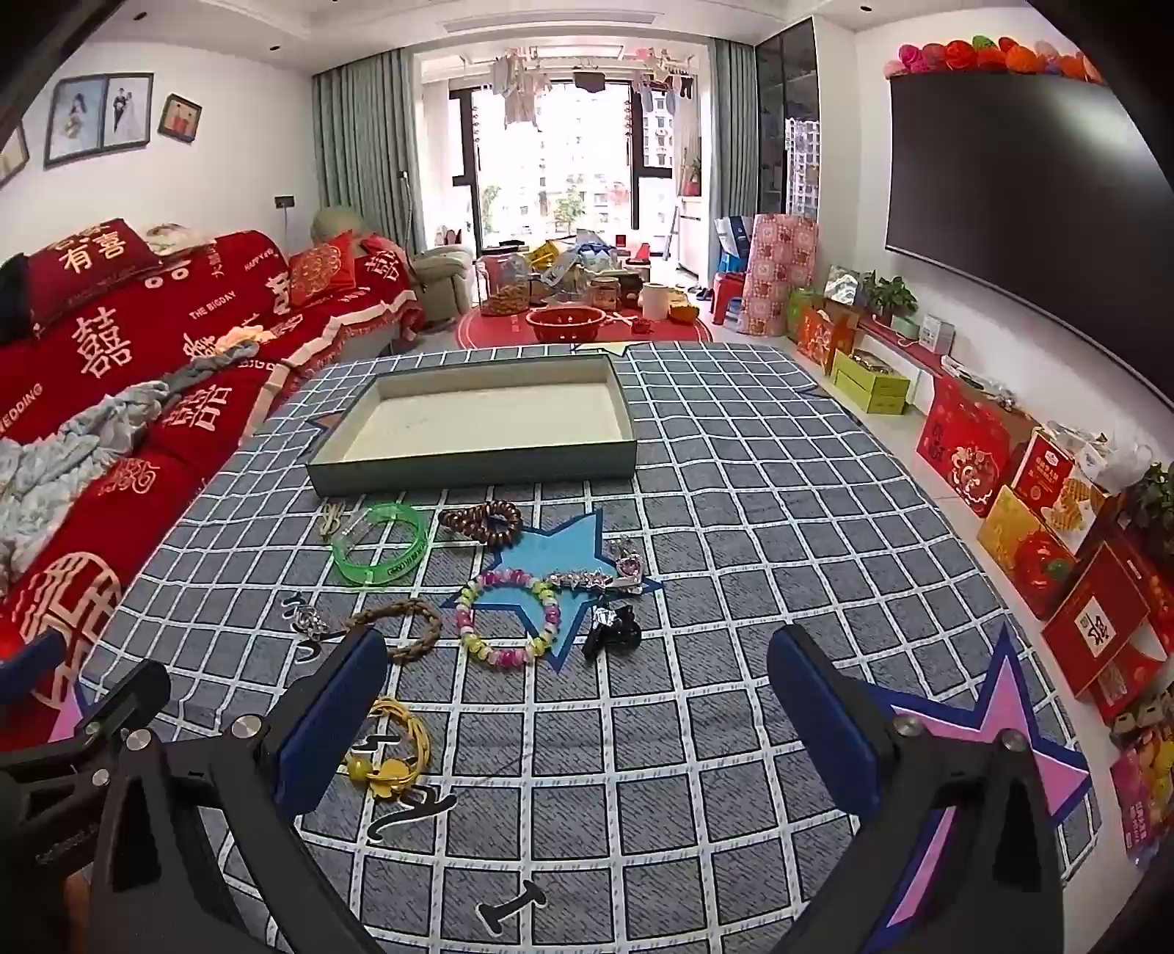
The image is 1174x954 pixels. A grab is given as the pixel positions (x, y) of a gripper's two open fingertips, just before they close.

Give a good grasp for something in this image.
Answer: [[395, 543], [446, 514]]

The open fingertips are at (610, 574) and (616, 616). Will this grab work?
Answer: No

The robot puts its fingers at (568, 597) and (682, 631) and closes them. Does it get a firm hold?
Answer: No

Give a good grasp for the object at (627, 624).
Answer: [[558, 611], [674, 651]]

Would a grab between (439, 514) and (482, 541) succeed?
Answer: No

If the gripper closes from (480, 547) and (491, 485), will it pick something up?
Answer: No

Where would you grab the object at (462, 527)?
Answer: [[434, 541], [527, 509]]

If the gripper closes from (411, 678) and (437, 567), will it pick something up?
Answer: No

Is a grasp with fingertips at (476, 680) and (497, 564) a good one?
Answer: Yes

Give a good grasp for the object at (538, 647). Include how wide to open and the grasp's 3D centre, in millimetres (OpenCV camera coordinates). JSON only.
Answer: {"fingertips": [[511, 680], [518, 564]], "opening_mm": 88, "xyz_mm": [-36, 69, 262]}

